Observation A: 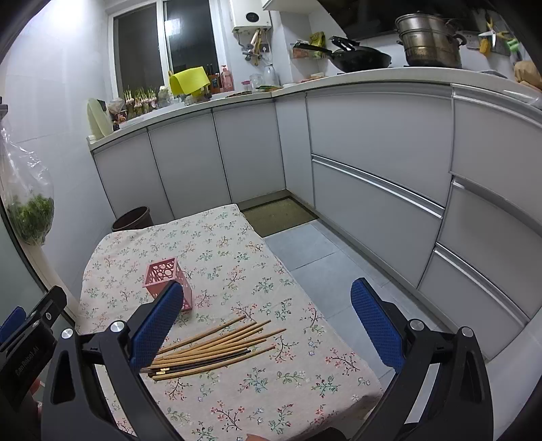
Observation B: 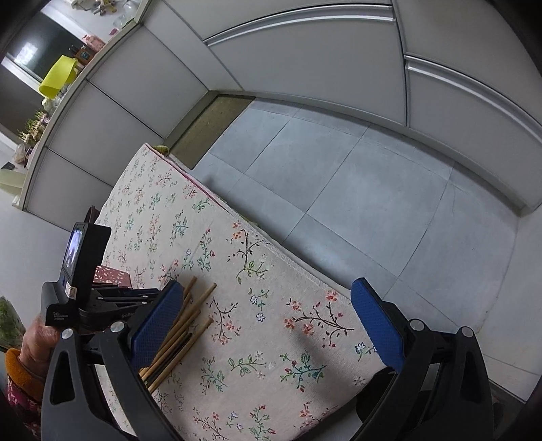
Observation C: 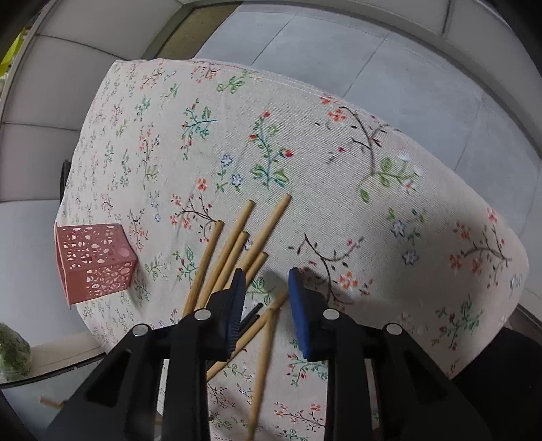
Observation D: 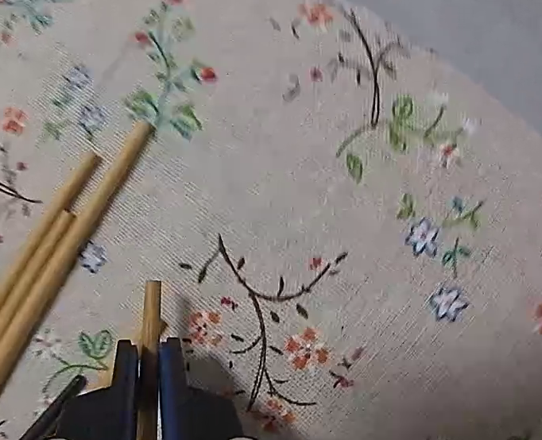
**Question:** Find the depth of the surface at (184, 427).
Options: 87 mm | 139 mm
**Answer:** 87 mm

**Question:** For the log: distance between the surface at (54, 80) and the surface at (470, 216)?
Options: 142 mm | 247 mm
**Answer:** 142 mm

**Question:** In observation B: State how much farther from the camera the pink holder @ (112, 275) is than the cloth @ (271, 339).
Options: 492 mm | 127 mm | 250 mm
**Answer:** 127 mm

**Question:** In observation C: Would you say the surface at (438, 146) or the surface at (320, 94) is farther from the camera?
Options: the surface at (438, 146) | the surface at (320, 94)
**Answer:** the surface at (438, 146)

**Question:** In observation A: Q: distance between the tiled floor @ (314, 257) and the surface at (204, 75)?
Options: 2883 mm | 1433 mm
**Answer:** 1433 mm

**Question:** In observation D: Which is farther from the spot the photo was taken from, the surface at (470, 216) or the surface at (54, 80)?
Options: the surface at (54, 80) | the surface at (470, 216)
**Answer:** the surface at (54, 80)

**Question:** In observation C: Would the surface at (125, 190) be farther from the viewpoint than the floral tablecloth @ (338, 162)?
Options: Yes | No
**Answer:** Yes

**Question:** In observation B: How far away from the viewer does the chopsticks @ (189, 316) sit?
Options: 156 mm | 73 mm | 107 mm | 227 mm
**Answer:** 227 mm

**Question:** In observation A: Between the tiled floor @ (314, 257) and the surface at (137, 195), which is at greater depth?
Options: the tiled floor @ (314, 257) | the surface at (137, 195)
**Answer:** the surface at (137, 195)

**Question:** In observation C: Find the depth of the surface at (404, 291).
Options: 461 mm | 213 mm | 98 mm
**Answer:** 98 mm

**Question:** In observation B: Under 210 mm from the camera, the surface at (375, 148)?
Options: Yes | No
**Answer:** No

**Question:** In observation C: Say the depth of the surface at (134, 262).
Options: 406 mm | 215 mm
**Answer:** 215 mm

